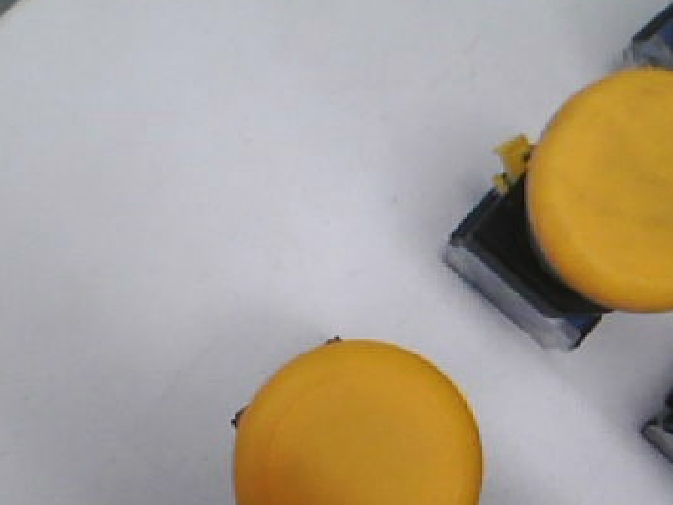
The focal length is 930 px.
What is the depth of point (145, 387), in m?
0.211
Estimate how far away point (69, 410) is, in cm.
20.9
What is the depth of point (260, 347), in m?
0.214
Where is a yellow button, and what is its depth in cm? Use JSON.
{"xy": [359, 458], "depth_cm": 13.9}
